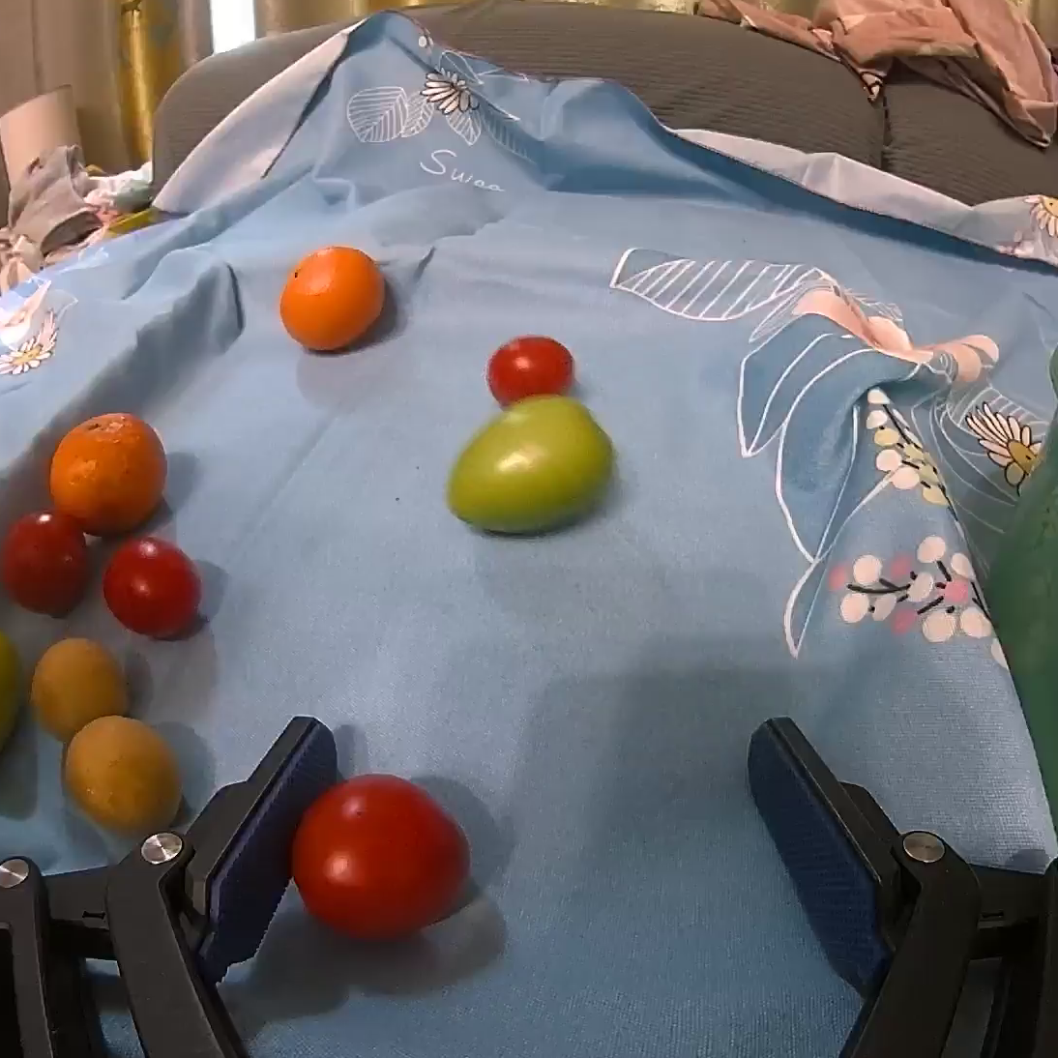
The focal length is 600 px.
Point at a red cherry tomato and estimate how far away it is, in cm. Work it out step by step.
Pixel: (531, 366)
Edge pixels: (487, 376), (572, 359)
Apparent span = √((572 - 487)² + (376 - 359)²) = 87 px
Real span ≈ 2.9 cm
Distance = focal length · real span / apparent span = 600 · 2.9 / 87 = 20.0 cm
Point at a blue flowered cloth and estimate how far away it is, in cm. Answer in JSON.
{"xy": [810, 366], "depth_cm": 17.7}
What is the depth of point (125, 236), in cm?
39.8
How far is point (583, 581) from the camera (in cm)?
14.9
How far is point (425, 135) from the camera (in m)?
0.41
